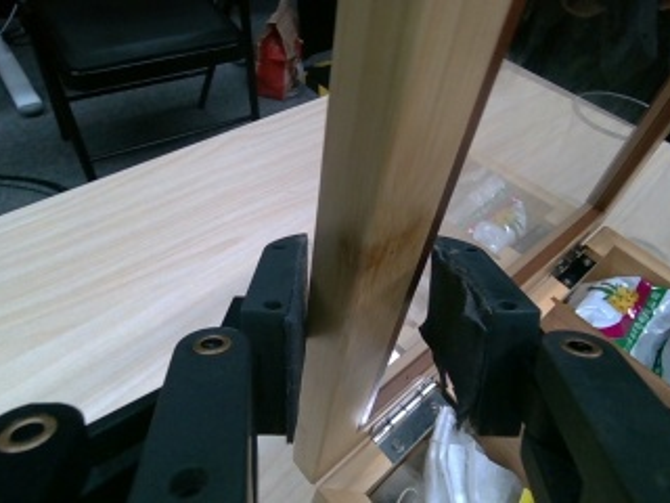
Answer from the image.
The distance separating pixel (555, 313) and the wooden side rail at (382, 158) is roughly 19.3 centimetres.
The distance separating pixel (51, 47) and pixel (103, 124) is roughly 50.8 centimetres.
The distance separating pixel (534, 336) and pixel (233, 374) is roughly 4.9 centimetres.
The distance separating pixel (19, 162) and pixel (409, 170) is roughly 147.6 centimetres.
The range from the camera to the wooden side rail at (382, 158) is 6.9 centimetres.
